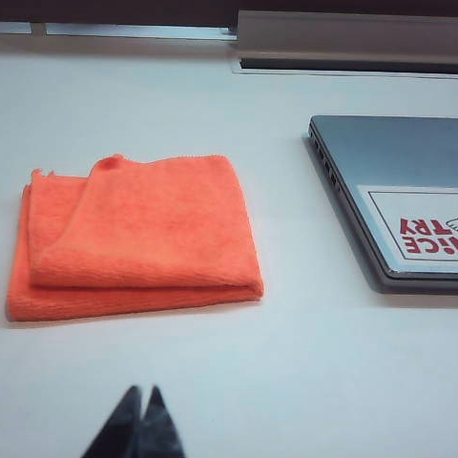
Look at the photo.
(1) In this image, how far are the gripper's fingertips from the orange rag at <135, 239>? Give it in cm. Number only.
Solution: 20.3
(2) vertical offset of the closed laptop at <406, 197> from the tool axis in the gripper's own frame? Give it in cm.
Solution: down by 6.0
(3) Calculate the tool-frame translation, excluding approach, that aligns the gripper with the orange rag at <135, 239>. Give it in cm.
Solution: left by 2.8 and down by 6.9
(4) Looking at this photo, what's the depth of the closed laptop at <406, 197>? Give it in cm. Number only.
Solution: 33.2
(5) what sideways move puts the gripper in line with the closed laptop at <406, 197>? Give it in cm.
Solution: right by 17.5
